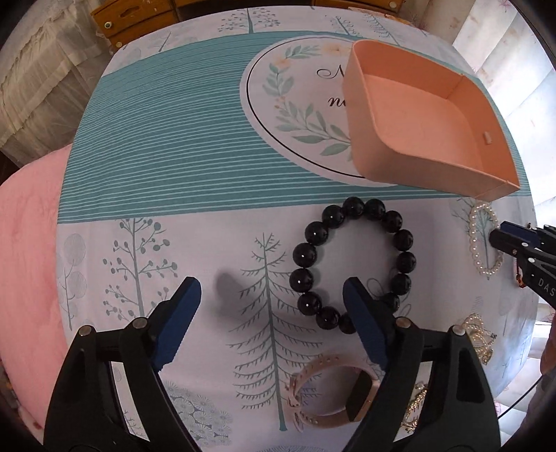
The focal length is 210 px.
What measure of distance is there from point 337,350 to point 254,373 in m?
0.060

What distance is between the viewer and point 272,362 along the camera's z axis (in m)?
0.122

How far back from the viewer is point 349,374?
11.7 centimetres

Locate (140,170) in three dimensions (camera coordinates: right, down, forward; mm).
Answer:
(-114, -41, 156)

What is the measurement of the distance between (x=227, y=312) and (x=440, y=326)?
171 millimetres

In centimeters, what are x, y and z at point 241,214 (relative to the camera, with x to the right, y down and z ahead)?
(-2.1, -0.3, 14.4)

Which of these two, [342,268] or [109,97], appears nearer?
[342,268]

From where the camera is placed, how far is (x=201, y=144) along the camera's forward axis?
0.157 m

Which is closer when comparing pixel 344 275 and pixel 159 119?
pixel 344 275

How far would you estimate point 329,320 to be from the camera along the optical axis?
11.7 centimetres

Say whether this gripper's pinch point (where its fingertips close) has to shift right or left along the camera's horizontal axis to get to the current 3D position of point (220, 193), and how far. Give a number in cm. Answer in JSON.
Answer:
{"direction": "left", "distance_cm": 3.7}

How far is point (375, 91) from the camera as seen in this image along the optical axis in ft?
0.526

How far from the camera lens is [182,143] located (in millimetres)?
159

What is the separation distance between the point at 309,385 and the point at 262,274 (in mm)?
91

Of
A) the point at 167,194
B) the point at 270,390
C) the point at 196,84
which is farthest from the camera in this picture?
the point at 196,84

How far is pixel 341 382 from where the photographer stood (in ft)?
0.380

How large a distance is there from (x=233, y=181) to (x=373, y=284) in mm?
122

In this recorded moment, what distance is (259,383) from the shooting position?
0.119m

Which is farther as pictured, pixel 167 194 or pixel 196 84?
pixel 196 84

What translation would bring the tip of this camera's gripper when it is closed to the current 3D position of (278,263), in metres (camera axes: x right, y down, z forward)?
(0.004, -0.006, 0.006)

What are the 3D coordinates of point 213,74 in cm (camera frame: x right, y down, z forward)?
(-6.0, -14.6, 17.5)

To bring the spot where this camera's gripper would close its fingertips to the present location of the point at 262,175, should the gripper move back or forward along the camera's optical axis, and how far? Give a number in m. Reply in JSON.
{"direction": "forward", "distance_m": 0.019}

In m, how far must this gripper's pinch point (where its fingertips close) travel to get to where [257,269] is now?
0.011

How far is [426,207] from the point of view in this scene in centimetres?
14.0

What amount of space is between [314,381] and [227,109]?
0.225 meters

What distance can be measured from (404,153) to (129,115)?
0.816 feet

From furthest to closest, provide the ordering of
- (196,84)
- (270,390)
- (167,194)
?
(196,84)
(167,194)
(270,390)
